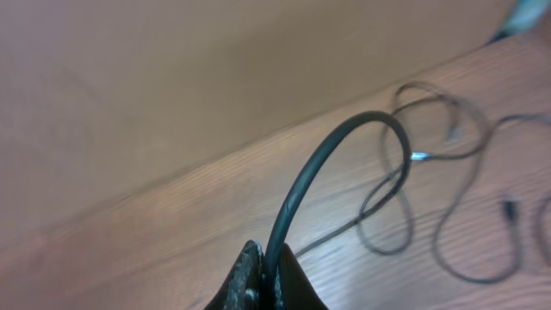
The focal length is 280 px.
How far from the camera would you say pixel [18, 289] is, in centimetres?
Approx. 60.3cm

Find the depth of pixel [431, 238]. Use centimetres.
Approx. 44.7cm

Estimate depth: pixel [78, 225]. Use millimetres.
Approx. 635mm

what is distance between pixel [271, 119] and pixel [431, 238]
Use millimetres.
Approx. 350mm

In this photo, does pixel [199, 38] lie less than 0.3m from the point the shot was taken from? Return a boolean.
False

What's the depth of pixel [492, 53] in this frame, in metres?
Approx. 0.557m

